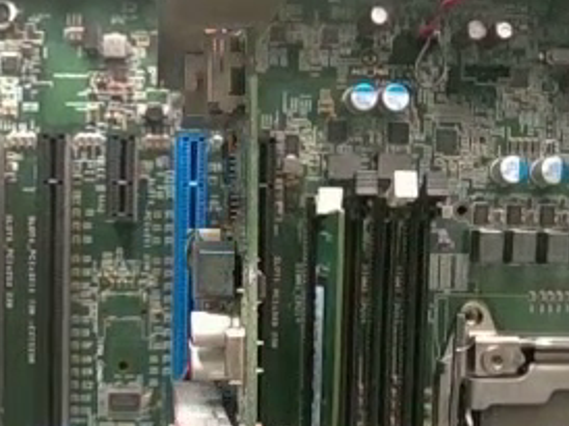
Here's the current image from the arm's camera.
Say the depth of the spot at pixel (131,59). That's 0.246 meters.
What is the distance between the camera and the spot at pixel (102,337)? That's 0.243 meters.
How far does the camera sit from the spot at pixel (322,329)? Depth: 0.231 meters.
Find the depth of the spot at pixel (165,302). Roughly 0.246 meters.
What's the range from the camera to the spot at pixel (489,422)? Looks like 0.257 meters.
